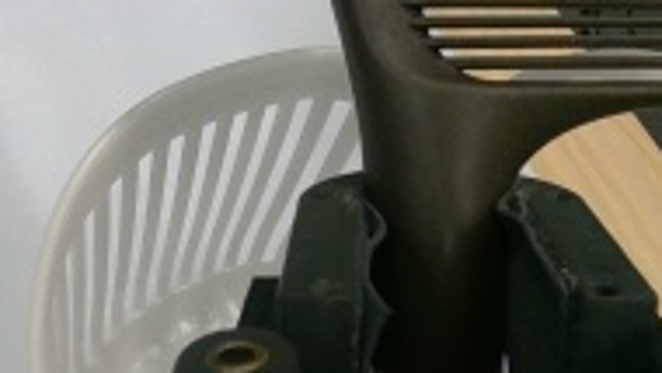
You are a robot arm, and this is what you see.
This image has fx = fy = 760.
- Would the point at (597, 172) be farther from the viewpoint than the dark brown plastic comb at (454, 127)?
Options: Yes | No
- Yes
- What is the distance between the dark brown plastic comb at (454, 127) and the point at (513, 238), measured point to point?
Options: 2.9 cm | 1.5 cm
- 1.5 cm
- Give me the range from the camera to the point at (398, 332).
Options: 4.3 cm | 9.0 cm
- 9.0 cm
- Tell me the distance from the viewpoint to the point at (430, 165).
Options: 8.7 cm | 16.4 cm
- 8.7 cm
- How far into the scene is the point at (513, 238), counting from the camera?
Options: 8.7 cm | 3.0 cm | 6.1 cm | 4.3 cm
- 8.7 cm
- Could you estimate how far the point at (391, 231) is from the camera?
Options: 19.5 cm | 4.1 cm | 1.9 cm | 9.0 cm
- 9.0 cm
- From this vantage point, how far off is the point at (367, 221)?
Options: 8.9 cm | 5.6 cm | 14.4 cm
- 8.9 cm
